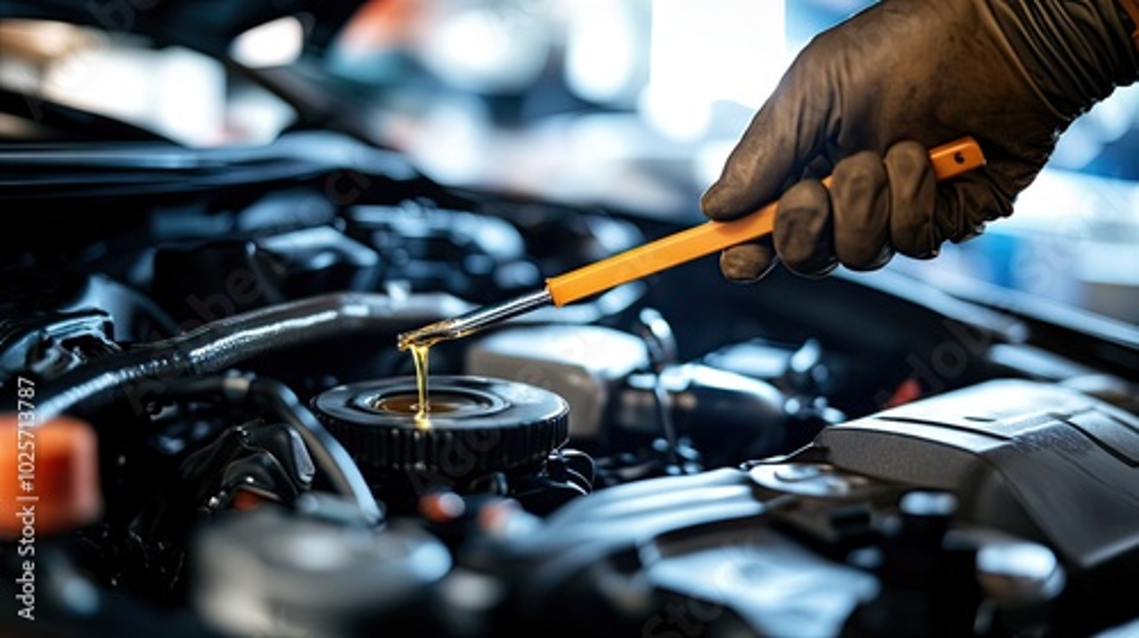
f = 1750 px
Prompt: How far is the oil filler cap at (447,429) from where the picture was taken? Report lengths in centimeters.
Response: Roughly 64.8 cm.

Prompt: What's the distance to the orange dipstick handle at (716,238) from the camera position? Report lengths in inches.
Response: Maybe 30.1 in.

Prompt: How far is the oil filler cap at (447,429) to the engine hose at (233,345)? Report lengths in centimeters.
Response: Close to 11.6 cm.

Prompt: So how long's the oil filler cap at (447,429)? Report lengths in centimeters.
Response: Probably 9.2 cm.

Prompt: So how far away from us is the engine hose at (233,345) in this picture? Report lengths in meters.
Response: Approximately 0.711 m.

